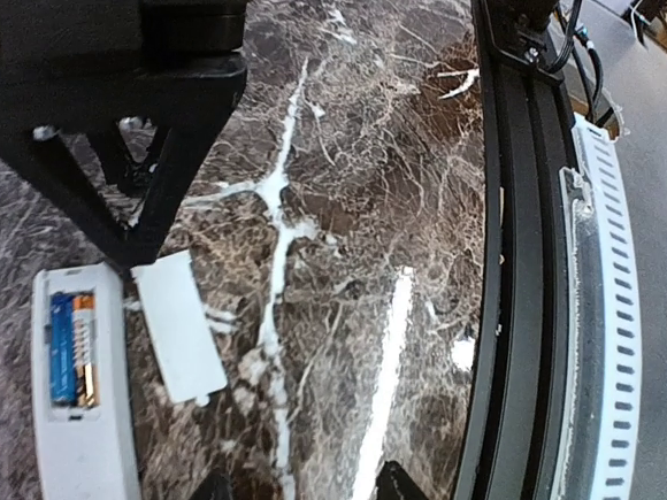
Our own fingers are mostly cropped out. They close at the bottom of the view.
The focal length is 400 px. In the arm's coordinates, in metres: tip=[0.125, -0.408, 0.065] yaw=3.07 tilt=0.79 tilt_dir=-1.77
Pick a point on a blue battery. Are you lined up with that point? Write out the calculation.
Blue battery: pixel (62, 383)
Spot straight below the gripper: (288, 460)
Gap right in the picture ≈ -0.087 m
Gap up in the picture ≈ 0.025 m
Picture right, in the arm's axes = (cos(yaw), sin(yaw)) = (cos(3.07), sin(3.07)) = (-0.997, 0.072)
Picture up, in the arm's axes = (-sin(yaw), cos(yaw)) = (-0.072, -0.997)
Move = gap right * picture right + gap up * picture up = -0.087 * (-0.997, 0.072) + 0.025 * (-0.072, -0.997) = (0.085, -0.031) m
Goal = tip + move = (0.125, -0.408) + (0.085, -0.031) = (0.210, -0.439) m
Distance to move = sqrt(0.085^2 + (-0.031)^2) = 0.090 m
Lined up (within 0.02 m)? 0.090 >= 0.02, so no
